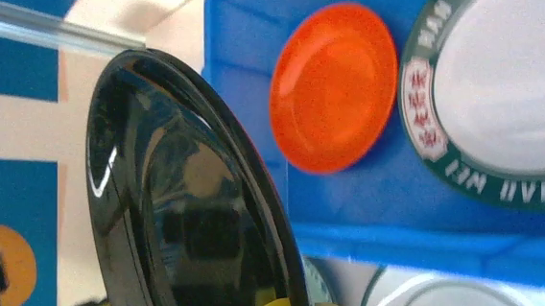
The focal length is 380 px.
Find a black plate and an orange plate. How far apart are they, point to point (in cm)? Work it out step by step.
Black plate: at (195, 239), depth ≈ 15.3 cm
Orange plate: at (333, 86), depth ≈ 35.0 cm
Gap across the image ≈ 13.4 cm
Depth gap = 35.0 - 15.3 = 19.7 cm
Distance = √(gap across the image² + depth gap²) = √(13.4² + 19.7²) = 23.8 cm
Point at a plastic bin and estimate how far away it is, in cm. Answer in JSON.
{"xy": [385, 210], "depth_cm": 32.0}
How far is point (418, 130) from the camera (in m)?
0.279
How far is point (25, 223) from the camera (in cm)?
64.0
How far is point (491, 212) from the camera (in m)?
0.256
